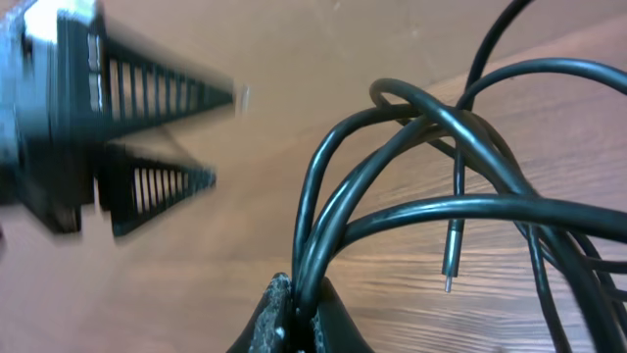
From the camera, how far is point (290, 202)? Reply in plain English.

The camera's distance to point (290, 202) comes out to 64.8 cm.

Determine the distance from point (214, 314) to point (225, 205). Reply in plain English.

Point (225, 205) lies at a distance from point (214, 314) of about 32.4 cm.

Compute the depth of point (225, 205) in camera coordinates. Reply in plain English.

The depth of point (225, 205) is 83.0 cm.

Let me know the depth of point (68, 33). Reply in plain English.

Along the camera's viewing axis, point (68, 33) is 12.9 cm out.

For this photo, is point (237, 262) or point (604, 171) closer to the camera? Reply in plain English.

Comparing how far point (237, 262) and point (604, 171) are from the camera, the nearer is point (604, 171).

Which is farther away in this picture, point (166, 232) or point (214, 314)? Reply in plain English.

Of point (166, 232) and point (214, 314), the more remote from the camera is point (166, 232).

